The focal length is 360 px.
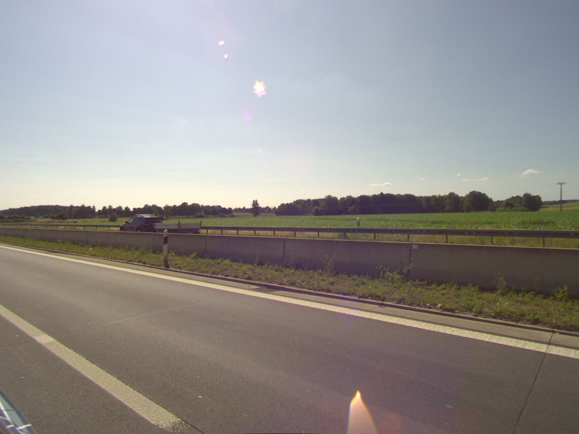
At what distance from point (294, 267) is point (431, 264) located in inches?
133

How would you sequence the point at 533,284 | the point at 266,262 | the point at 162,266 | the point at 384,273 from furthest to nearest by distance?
the point at 162,266, the point at 266,262, the point at 384,273, the point at 533,284

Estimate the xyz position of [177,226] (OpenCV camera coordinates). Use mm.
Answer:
(-7424, 600, 23640)

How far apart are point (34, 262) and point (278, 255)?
376 inches

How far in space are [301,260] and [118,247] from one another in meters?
10.5

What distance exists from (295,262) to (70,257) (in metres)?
11.3

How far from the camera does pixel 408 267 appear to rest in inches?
296

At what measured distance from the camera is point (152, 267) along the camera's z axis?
11.5m

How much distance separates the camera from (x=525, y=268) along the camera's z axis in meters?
6.27

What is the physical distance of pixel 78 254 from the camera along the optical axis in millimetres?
15981

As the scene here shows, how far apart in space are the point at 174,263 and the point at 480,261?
862cm

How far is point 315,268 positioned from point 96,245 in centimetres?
1330

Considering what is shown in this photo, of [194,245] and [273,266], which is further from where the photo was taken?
[194,245]

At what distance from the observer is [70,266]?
38.5ft

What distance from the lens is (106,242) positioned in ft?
56.2

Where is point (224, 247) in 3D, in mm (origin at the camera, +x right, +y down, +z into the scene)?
(-2077, 959, 11445)

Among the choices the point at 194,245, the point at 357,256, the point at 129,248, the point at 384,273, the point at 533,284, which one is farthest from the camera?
the point at 129,248

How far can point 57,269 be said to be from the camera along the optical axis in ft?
36.9

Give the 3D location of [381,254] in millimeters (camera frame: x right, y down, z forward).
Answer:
(2022, 800, 7955)

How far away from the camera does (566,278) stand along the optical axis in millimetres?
5921

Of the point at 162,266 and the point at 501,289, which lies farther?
the point at 162,266

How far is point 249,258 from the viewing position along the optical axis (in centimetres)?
1052

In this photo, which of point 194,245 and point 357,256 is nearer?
point 357,256
